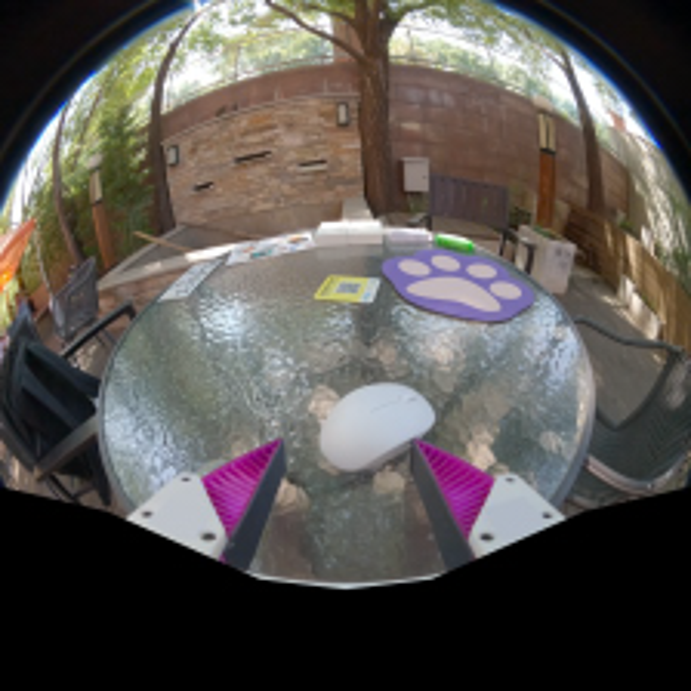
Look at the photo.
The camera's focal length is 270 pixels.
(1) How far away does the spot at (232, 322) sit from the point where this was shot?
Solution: about 14.3 in
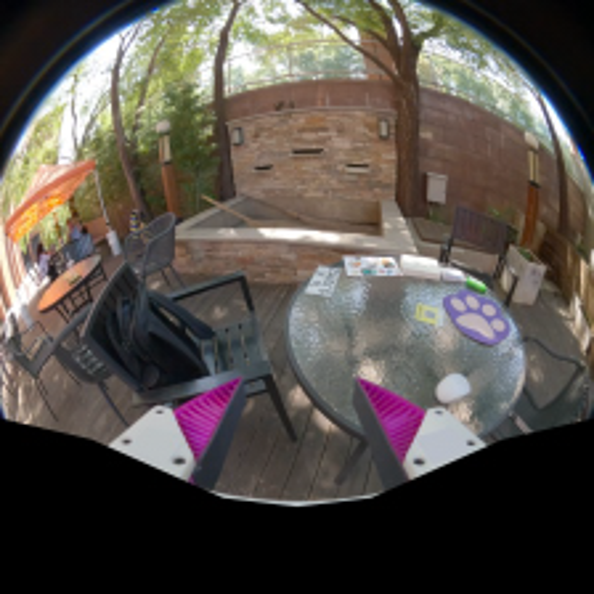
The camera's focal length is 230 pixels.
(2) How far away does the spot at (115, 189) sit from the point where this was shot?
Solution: about 118.9 in
